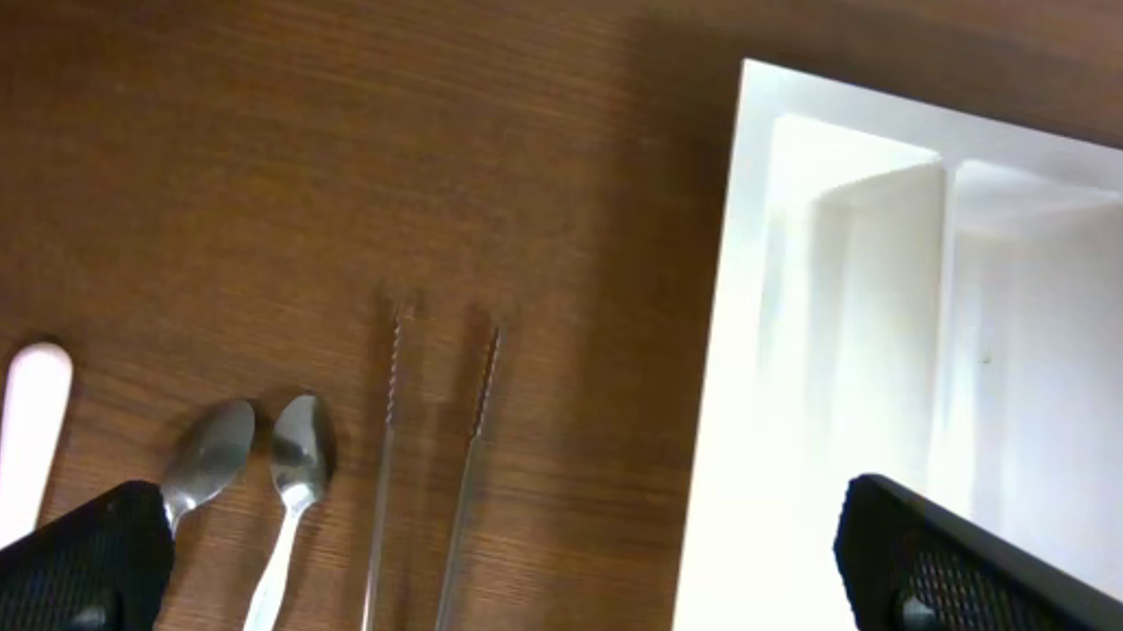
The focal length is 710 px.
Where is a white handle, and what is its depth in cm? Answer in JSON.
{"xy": [40, 370], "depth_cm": 27.1}
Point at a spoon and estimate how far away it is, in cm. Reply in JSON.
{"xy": [214, 449], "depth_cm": 26.9}
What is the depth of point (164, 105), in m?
0.302
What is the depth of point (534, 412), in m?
0.295
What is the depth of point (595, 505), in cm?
29.0
